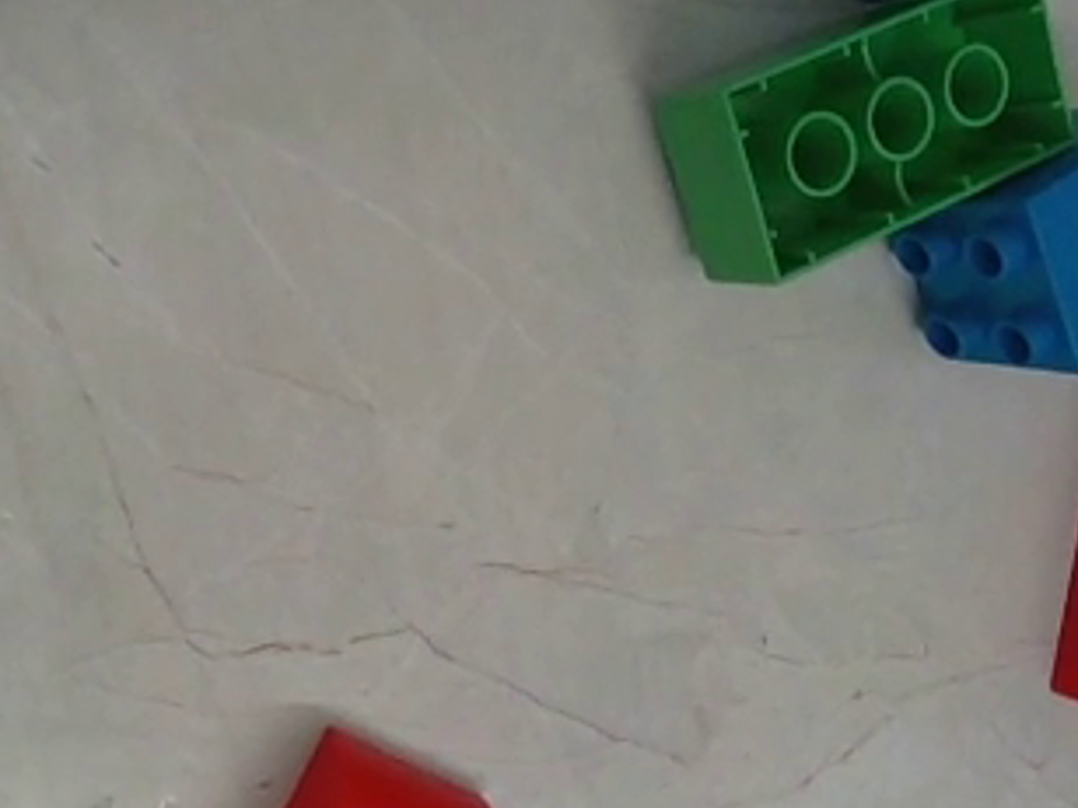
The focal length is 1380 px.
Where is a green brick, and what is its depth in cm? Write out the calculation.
Pixel: (806, 155)
Edge pixels: (681, 204), (1054, 62)
Apparent span = sqrt((1054 - 681)^2 + (204 - 62)^2) = 399 px
Physical span: about 6.7 cm
Distance from the camera = focal length * physical span / apparent span = 1380 * 6.7 / 399 = 23.2 cm
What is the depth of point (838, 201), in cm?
22.3
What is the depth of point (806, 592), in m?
0.247
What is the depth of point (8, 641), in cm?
19.9
